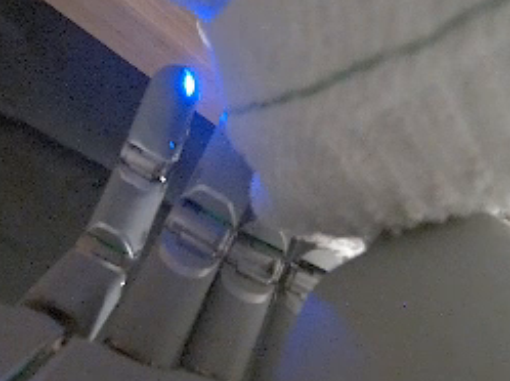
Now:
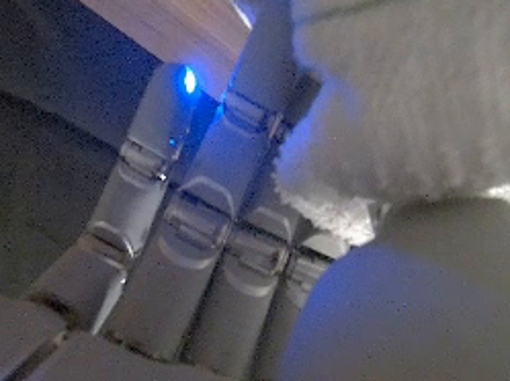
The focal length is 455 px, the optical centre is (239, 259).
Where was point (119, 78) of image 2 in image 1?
[92, 85]
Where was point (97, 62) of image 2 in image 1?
[63, 67]
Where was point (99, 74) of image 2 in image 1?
[65, 80]
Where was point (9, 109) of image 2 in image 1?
out of view
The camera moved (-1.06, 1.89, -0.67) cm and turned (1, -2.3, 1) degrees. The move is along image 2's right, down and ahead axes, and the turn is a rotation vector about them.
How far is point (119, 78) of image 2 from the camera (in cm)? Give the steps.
Match in image 1: (92, 85)
Lens distortion: small, but non-square pixels can throw off triangulation
Depth by eye ≈ 39.4 cm
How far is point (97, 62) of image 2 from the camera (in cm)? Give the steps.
Match in image 1: (63, 67)
Lens distortion: small, but non-square pixels can throw off triangulation
Depth by eye ≈ 38.8 cm
